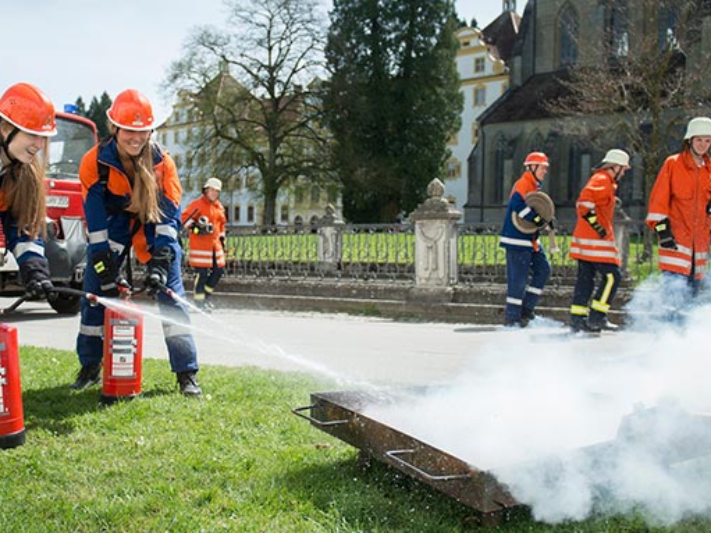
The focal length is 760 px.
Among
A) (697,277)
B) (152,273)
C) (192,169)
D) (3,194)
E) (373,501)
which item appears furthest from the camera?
(192,169)

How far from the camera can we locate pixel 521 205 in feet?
30.4

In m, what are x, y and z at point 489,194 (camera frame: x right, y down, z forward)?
(8.07, -4.41, 46.95)

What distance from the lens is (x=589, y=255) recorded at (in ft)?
30.1

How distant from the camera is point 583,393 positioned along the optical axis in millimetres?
4113

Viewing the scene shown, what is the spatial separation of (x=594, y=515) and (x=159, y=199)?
11.7ft

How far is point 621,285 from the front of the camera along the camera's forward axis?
11.5m

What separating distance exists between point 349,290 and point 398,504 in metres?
10.2

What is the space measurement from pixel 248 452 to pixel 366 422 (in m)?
0.86

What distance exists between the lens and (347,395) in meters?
3.90

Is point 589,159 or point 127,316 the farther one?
point 589,159

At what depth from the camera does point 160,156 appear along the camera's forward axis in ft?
17.7

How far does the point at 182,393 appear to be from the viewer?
5.31 m

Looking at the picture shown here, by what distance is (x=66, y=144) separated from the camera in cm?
1130

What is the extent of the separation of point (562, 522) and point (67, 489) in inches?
84.9

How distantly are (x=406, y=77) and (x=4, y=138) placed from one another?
42997 mm

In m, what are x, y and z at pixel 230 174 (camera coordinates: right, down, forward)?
(-6.35, -4.65, 37.84)

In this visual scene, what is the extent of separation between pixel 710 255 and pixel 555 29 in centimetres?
4072

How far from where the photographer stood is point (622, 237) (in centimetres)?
1140

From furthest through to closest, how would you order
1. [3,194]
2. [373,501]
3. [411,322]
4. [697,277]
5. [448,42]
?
[448,42] → [411,322] → [697,277] → [3,194] → [373,501]

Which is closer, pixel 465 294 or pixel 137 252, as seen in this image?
pixel 137 252

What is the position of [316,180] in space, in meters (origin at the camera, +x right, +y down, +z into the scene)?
(-2.05, -4.48, 39.19)

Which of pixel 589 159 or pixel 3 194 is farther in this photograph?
pixel 589 159
